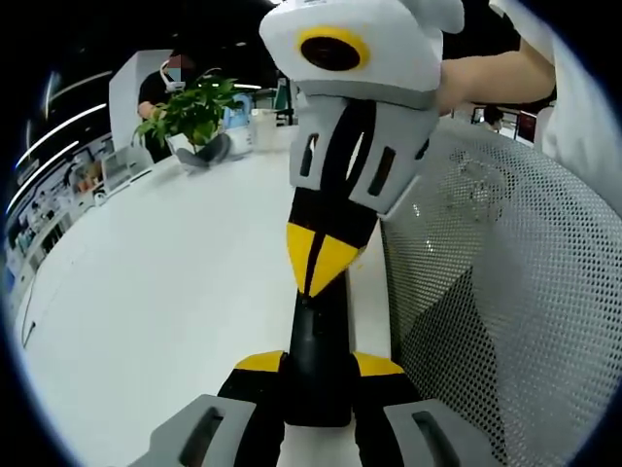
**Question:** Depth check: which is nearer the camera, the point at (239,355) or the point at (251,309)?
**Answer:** The point at (239,355).

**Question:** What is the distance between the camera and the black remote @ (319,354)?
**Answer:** Approximately 10.1 centimetres.

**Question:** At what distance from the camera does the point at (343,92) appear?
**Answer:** Approximately 8.1 centimetres.

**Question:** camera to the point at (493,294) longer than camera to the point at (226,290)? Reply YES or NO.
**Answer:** NO.

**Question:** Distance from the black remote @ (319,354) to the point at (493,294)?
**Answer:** Approximately 12.8 centimetres.

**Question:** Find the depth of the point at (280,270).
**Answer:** Approximately 18.6 centimetres.

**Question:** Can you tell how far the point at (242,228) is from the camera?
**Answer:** Approximately 24.1 centimetres.

